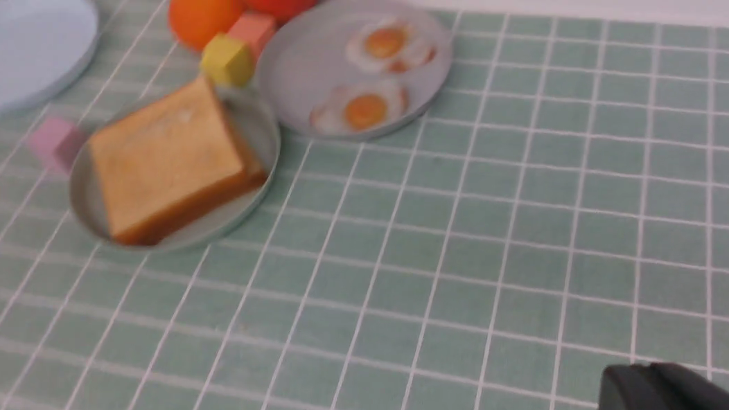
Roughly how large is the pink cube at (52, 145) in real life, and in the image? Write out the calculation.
Real size ≈ 4.6 cm
Edge pixels: (42, 165), (66, 121)
Size in pixels = √((66 − 42)² + (165 − 121)²) = 50 px
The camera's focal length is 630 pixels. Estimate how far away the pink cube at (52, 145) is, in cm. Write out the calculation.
Distance from the camera = focal length × real size / size in pixels = 630 × 4.6 / 50 = 58.0 cm
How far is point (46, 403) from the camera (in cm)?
46.8
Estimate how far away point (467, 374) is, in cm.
43.6
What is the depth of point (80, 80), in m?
0.67
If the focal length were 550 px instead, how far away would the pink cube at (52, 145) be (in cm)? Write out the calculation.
Distance from the camera = focal length × real size / size in pixels = 550 × 4.6 / 50 = 50.6 cm
